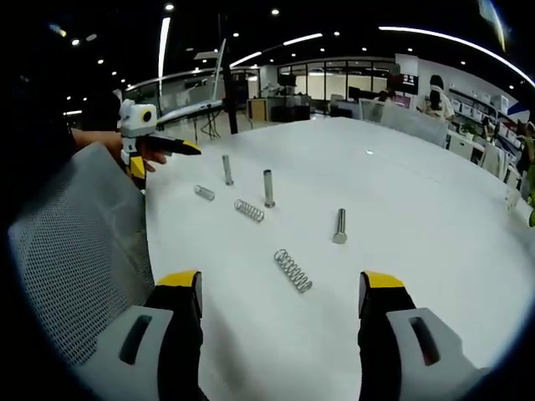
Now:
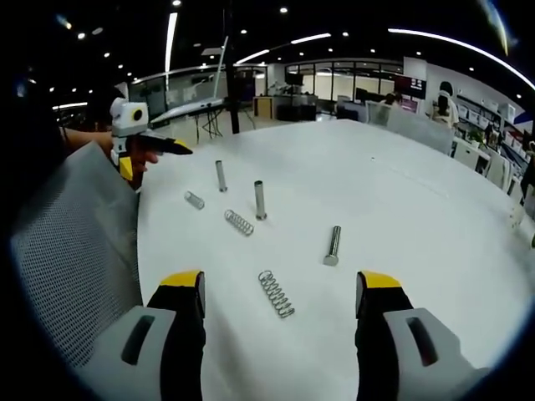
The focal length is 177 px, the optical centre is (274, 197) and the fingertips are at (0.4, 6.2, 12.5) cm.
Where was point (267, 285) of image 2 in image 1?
[284, 263]
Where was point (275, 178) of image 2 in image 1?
[278, 171]
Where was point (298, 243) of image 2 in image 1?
[307, 225]
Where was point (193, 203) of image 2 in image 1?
[203, 195]
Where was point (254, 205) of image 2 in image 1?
[263, 194]
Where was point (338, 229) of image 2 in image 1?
[343, 211]
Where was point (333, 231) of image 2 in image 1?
[339, 213]
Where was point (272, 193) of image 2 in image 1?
[278, 183]
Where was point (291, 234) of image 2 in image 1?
[299, 218]
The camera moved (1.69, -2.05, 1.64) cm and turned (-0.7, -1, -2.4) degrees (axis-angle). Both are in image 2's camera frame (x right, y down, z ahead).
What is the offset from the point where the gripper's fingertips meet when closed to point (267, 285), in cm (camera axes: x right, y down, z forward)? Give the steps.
Match in image 1: (284, 263)
Lens distortion: too large to triangulate
Depth ≈ 16.8 cm
Right of the camera ≈ -0.6 cm
Down from the camera ≈ 9.2 cm
Offset = (right, down, depth) − fingertips = (-0.6, 9.2, 16.8) − (0.4, 6.2, 12.5) = (-1.0, 3.0, 4.3) cm
If I closed now, would that point be between the fingertips? no
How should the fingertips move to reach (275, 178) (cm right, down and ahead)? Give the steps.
Match in image 1: (278, 171)
Lens distortion: small
Without the rotation = (278, 171) rotated by (0.7, 1, 2.4) degrees = (282, 169)
Disparity in y = 169 − 178 = -9 px, too small to triangulate
Depth ≈ 36.5 cm
Right of the camera = (x − centre x) × depth / focal length = (275 − 274) × 36.5 / 177 = 0.2 cm
Down from the camera = (y − centre y) × depth / focal length = (178 − 197) × 36.5 / 177 = -3.9 cm
Offset = (right, down, depth) − fingertips = (0.2, -3.9, 36.5) − (0.4, 6.2, 12.5) = (-0.2, -10.1, 24.0) cm
If I closed now, would that point be between the fingertips? no
